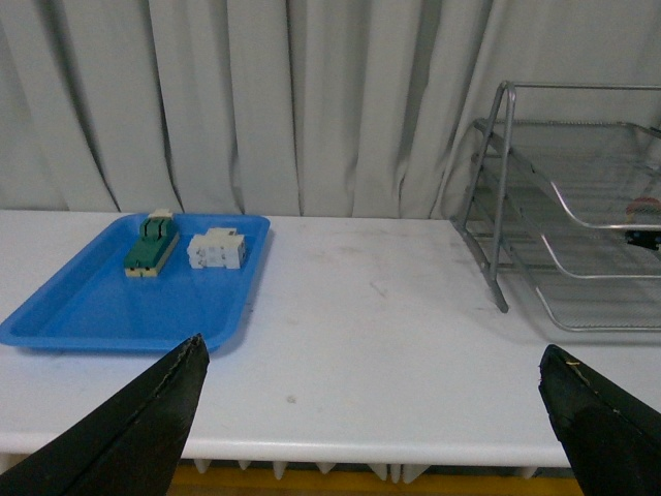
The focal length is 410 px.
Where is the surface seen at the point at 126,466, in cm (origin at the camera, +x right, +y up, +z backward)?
(-3.4, -3.6, -6.9)

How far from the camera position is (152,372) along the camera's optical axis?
0.271 feet

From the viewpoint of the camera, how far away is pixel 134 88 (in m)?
0.626

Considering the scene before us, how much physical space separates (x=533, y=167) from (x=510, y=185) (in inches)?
3.00

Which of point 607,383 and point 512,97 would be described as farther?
point 512,97

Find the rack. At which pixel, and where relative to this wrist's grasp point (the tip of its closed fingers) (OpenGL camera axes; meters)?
(499, 208), offset (0.208, 0.080, -0.425)

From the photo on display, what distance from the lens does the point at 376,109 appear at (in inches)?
24.94

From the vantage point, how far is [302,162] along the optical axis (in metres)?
0.697

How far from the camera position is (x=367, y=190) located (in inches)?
28.30

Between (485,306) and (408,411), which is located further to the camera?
(485,306)

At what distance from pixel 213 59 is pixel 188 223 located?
259 mm

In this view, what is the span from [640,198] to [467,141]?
11.02 inches

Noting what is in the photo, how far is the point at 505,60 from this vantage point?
23.63 inches

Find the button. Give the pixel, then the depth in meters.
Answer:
(642, 239), 0.429 meters

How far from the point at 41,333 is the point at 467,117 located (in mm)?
653

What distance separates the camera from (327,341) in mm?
481

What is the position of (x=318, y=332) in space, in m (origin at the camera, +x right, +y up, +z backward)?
(-0.014, -0.093, -0.495)

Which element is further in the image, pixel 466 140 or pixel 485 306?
pixel 466 140

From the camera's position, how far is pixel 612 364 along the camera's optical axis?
1.522 feet
